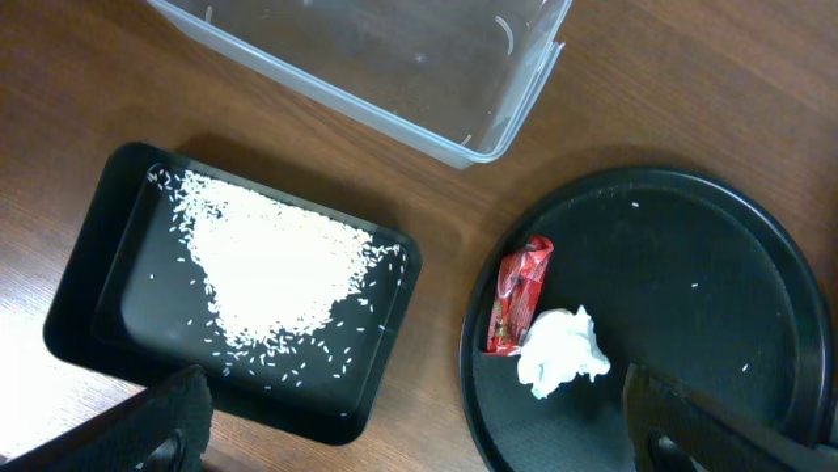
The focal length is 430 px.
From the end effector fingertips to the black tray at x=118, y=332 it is 38.7 cm.
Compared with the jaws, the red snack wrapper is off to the right.
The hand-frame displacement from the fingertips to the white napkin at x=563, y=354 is 12.6 cm right, 18.4 cm down and 21.9 cm forward.
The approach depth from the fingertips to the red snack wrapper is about 24.3 cm.
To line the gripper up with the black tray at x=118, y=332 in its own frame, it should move 26.6 cm left and 16.7 cm down.
